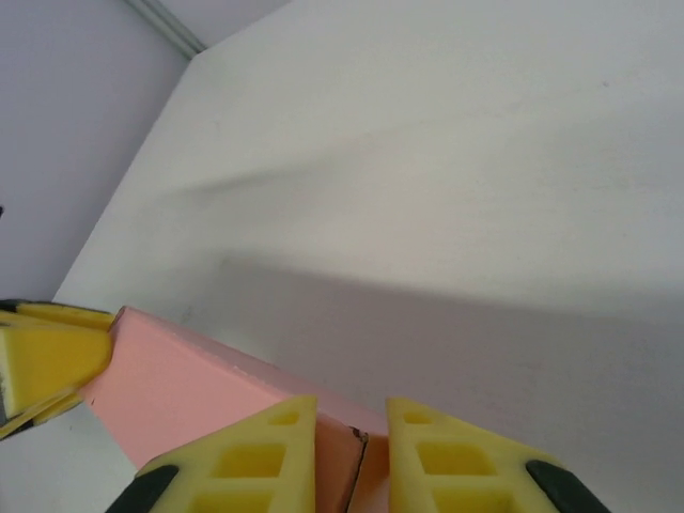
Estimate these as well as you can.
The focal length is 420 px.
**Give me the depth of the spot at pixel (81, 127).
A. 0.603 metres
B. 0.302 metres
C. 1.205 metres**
A.

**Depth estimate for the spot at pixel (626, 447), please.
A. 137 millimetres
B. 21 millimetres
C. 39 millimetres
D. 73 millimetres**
A.

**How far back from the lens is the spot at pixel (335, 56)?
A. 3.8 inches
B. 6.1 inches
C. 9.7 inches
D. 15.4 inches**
D.

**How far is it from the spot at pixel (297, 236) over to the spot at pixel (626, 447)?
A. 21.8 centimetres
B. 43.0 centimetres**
A.

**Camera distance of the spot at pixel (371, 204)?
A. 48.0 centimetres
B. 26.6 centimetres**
B.

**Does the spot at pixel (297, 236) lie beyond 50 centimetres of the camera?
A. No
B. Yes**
A.

